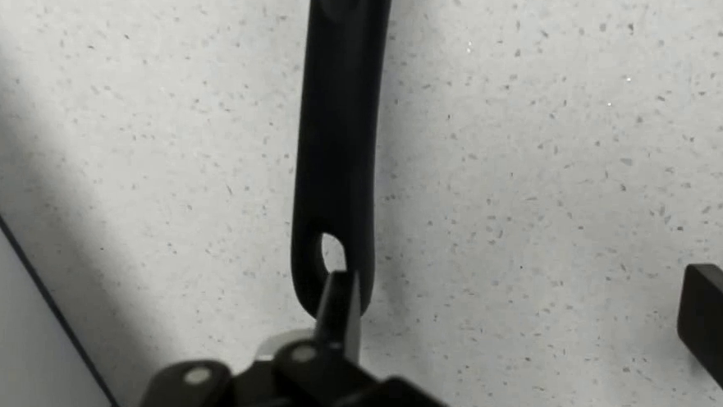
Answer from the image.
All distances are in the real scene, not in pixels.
Q1. How far apart, point to point, are point (674,204) and point (416,126)?
A1. 11.8 centimetres.

Q2. Distance of point (61,347) relative to point (668,11)?
A2. 40.3 centimetres.

Q3. How much depth separates point (668,11) from point (248,84)?
A3. 7.6 centimetres.

Q4. I'd like the distance from the camera to point (326,67).
A4. 18.6 centimetres.

